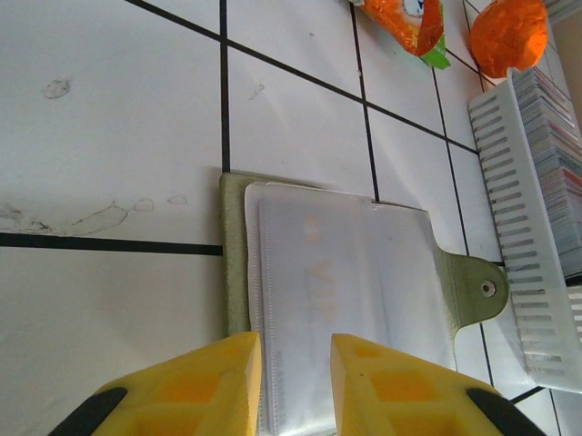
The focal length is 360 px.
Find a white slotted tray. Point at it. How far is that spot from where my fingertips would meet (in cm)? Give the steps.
Where the fingertips would meet: at (294, 350), depth ≈ 9.4 cm
White slotted tray: at (546, 308), depth ≈ 26.4 cm
Forward = object depth − fingertip depth = 26.4 − 9.4 = 17.0 cm
Right of the fingertips ≈ 19.0 cm
Down from the fingertips ≈ 3.1 cm
Total distance = √(forward² + right² + down²) = √(17.0² + 19.0² + 3.1²) = 25.7 cm
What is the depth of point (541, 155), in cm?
27.6
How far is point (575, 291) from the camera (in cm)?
25.8
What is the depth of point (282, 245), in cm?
14.4
